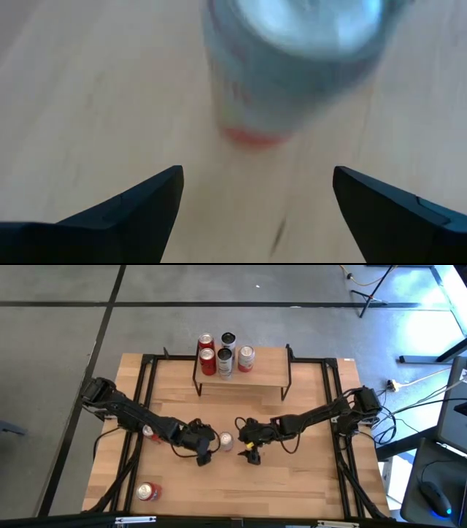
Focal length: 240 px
- Estimate the distance from the camera to the spot at pixel column 250, row 167. [centimeters] Leave out the unit.
= 17.6
- Estimate the distance from the camera to the spot at pixel column 447, row 29. [centimeters] Leave out the unit.
= 21.6
- Estimate the distance from the camera to the spot at pixel column 94, row 46. [centimeters] Leave out the unit.
= 18.7
- Estimate the distance from the camera to the spot at pixel column 245, row 144. [centimeters] Leave out the unit.
= 17.9
- Estimate the distance from the camera to the spot at pixel column 20, row 146. [centimeters] Leave out the unit.
= 16.7
- Estimate the distance from the camera to the spot at pixel column 453, row 90. [centimeters] Leave out the unit.
= 20.3
- Determine whether the spot at pixel column 5, row 141 is positioned at a distance of less than 40 centimetres from the camera. (Y/N)
= Y
